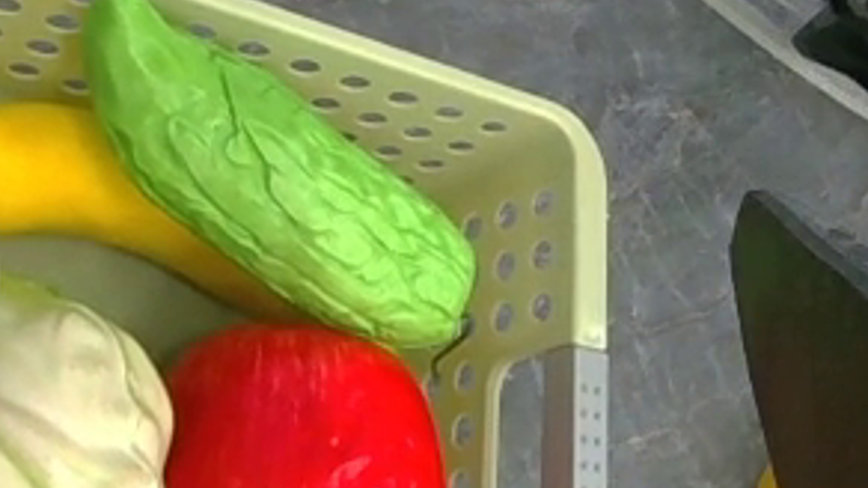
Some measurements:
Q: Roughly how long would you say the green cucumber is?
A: 119 millimeters
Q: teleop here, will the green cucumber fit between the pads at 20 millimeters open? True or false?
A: false
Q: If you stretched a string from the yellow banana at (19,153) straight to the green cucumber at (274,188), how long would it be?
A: 67 millimeters
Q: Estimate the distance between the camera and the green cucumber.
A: 297 millimeters
